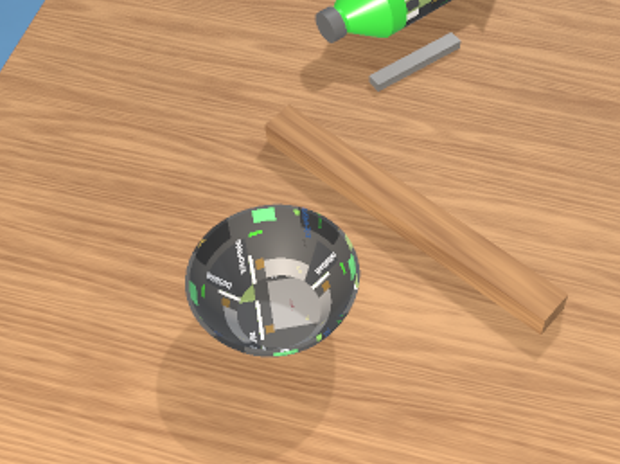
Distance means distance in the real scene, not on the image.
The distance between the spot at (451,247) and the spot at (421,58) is 218 mm.
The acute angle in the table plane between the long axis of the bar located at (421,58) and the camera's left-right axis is 33°.
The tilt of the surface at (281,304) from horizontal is 0°.
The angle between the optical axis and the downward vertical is 34°.
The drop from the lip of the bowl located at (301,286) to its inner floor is 53 mm.
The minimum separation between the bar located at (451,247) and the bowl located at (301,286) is 61 mm.
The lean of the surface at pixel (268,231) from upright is 27°.
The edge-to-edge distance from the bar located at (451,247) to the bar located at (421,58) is 77 mm.
